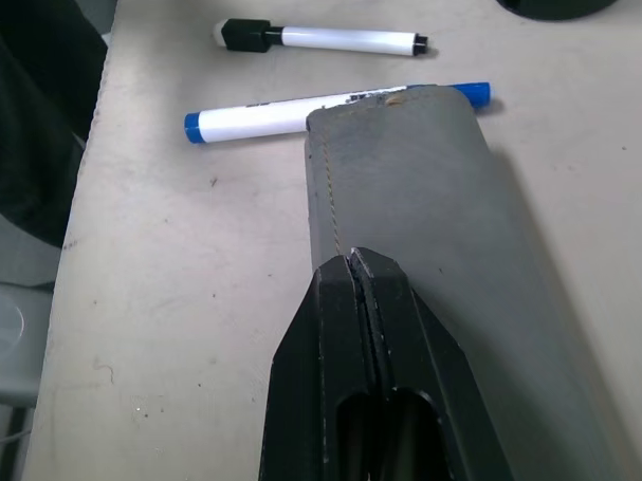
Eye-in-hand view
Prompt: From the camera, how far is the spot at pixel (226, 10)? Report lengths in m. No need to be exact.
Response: 0.23 meters.

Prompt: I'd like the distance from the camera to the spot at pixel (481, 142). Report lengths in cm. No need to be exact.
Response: 13 centimeters.

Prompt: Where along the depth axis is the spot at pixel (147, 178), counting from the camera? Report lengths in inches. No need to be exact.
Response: 7 inches.

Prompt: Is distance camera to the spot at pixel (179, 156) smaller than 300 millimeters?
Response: Yes.

